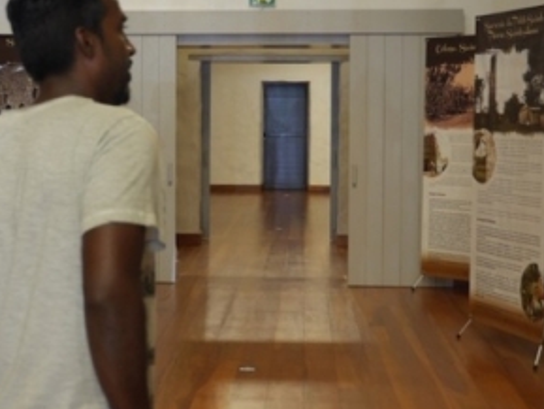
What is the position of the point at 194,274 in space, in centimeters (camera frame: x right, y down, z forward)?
(-75, 67, 1092)

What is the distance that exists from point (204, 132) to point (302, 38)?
3317 mm

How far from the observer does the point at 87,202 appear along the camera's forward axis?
1575 mm

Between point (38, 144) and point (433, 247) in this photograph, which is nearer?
point (38, 144)

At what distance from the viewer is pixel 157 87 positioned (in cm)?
1013

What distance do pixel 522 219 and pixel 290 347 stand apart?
1718 millimetres

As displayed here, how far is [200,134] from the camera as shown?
13.1m

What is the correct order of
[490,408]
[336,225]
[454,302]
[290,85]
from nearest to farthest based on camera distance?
1. [490,408]
2. [454,302]
3. [336,225]
4. [290,85]

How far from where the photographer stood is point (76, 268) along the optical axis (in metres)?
1.61

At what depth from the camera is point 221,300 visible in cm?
948

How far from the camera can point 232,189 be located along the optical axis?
2129cm

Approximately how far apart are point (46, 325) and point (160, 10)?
8.66 meters

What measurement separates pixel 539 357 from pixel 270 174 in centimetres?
1473

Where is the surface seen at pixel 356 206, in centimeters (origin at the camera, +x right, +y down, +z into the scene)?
(75, 1, 1018)

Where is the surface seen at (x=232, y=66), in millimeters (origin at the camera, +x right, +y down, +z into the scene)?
(-746, -2598, 21334)

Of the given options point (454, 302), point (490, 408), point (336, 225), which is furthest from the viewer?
point (336, 225)

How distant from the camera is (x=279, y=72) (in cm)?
2120

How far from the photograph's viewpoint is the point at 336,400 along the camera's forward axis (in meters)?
6.18

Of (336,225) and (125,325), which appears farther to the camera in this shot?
(336,225)

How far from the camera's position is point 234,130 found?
69.5ft

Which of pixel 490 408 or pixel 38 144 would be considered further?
pixel 490 408

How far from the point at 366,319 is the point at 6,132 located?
7.15m

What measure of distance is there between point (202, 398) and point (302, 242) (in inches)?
296
